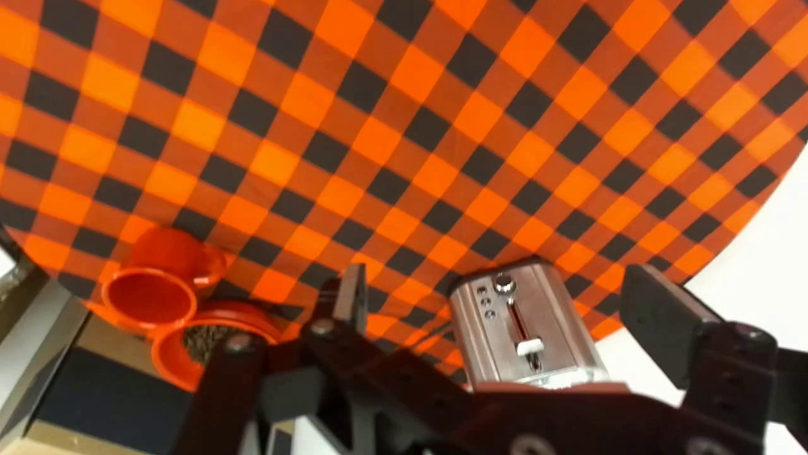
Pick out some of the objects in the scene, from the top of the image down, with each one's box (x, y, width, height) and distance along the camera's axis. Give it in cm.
1. orange black checkered tablecloth: [0, 0, 808, 347], 49.2 cm
2. orange mug: [102, 228, 124, 104], 48.5 cm
3. silver toaster: [450, 258, 159, 131], 54.3 cm
4. orange bowl: [151, 301, 129, 91], 61.5 cm
5. cardboard box: [0, 301, 192, 154], 87.9 cm

